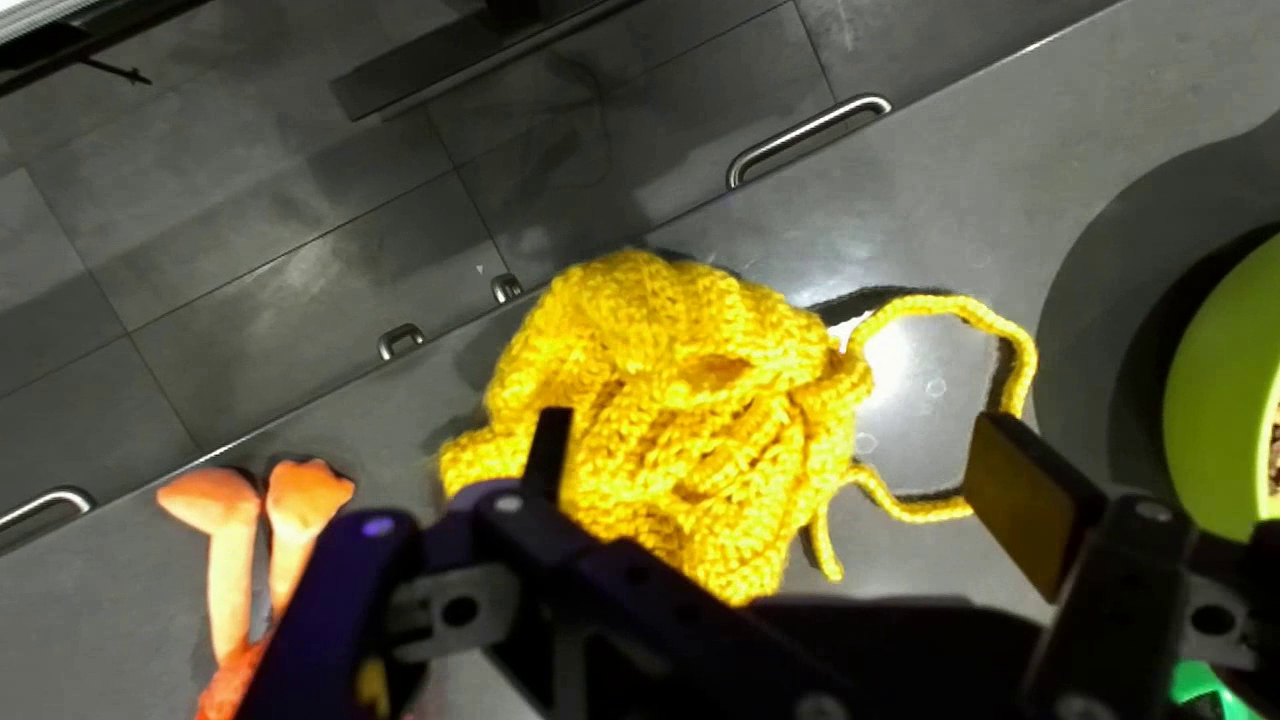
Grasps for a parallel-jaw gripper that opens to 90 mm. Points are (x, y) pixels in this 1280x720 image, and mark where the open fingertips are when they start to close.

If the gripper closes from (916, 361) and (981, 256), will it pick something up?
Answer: Yes

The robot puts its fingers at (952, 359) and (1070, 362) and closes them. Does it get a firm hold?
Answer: Yes

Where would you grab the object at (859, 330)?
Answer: [[931, 345], [964, 270]]

